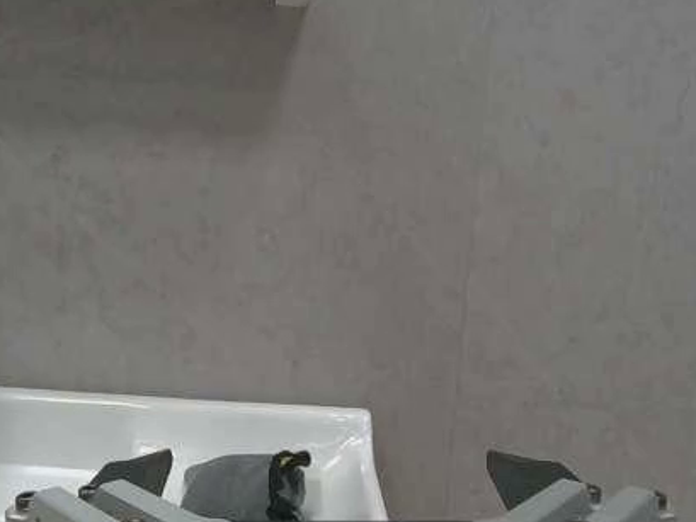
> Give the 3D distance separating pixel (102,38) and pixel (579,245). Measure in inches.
18.6in
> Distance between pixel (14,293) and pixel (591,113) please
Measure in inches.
21.9in
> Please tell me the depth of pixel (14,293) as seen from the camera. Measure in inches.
23.5in
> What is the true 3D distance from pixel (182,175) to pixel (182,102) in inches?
2.5in
